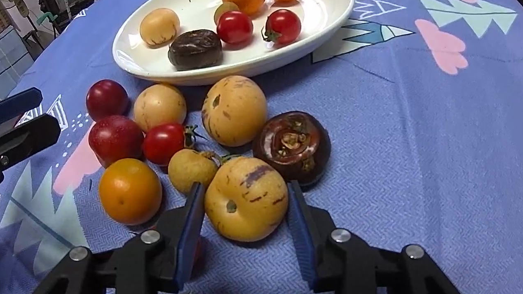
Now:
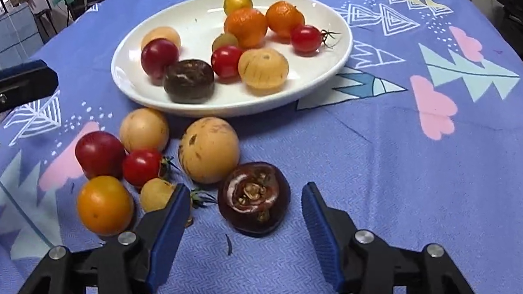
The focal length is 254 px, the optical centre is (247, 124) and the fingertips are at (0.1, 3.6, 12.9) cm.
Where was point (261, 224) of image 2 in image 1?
[307, 173]
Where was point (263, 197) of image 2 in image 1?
[304, 145]
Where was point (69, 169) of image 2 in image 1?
[84, 166]
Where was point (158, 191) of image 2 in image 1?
[188, 160]
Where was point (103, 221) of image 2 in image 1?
[131, 206]
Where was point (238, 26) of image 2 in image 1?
out of view
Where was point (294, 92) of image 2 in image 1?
[309, 41]
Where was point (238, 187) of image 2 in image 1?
[275, 139]
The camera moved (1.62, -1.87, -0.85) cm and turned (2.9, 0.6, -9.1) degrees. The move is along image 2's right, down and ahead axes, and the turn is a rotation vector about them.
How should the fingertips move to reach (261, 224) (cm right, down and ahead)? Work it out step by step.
Same point in image 1: (307, 173)
Lens distortion: small
Without the rotation = (307, 173) rotated by (-2.9, -0.6, 9.1) degrees = (295, 195)
Shift in x = 295 - 261 = 34 px
Pixels from centre = 295 - 247 = 48 px
Depth = (focal length * move right - pixels from centre * move ahead) / shift = (254 * 1.62 - 48 * (-0.85)) / 34 = (411.48 - (-40.8)) / 34 = 452.28 / 34 = 13.3 cm
Right of the camera ~ 0.8 cm
Down from the camera ~ 5.5 cm
From the fingertips = (right, down, depth) - fingertips = (0.8, 5.5, 13.3) - (0.1, 3.6, 12.9) = (0.7, 1.9, 0.4) cm
Between the fingers? no
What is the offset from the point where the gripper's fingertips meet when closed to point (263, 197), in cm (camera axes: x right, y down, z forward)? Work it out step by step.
Same point in image 1: (304, 145)
Lens distortion: small
Without the rotation = (304, 145) rotated by (-2.9, -0.6, 9.1) degrees = (297, 166)
Shift in x = 297 - 263 = 34 px
Pixels from centre = 297 - 247 = 50 px
Depth = (focal length * move right - pixels from centre * move ahead) / shift = (254 * 1.62 - 50 * (-0.85)) / 34 = (411.48 - (-42.5)) / 34 = 453.98 / 34 = 13.4 cm
Right of the camera ~ 0.9 cm
Down from the camera ~ 4.0 cm
From the fingertips = (right, down, depth) - fingertips = (0.9, 4.0, 13.4) - (0.1, 3.6, 12.9) = (0.8, 0.4, 0.5) cm
Between the fingers? yes
